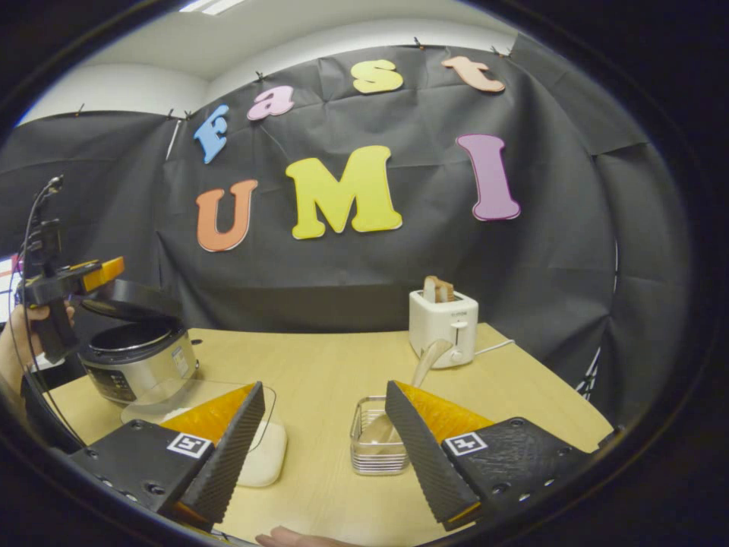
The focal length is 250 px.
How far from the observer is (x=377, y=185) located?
0.741m

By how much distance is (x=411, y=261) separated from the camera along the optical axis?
73.5 cm

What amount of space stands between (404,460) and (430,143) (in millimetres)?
874

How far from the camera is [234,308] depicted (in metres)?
0.872

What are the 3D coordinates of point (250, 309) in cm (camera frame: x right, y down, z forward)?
(-41.9, 14.8, 85.6)

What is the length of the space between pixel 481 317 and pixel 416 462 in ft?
2.462

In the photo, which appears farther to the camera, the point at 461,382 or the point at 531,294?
the point at 531,294

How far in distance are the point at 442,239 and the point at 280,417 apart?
0.650 m

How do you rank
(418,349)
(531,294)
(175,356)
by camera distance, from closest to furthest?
(175,356) → (418,349) → (531,294)

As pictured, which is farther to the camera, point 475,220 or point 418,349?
point 475,220

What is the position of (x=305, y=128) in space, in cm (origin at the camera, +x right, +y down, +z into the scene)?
(-18.9, -63.3, 78.7)

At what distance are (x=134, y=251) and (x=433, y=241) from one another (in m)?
1.322

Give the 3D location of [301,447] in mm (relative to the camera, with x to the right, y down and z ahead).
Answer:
(-79, 284, 269)

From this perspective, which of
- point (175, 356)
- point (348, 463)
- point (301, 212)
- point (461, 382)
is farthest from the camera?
point (301, 212)

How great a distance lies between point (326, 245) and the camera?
79.0 cm

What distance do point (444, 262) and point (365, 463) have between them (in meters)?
0.626

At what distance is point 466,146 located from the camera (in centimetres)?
64.7

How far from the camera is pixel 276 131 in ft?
2.700

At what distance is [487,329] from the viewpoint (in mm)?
709

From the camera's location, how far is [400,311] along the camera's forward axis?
0.768 meters

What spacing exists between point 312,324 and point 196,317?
1.909 feet

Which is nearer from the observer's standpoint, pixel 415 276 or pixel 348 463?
pixel 348 463

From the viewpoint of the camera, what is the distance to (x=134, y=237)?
839mm
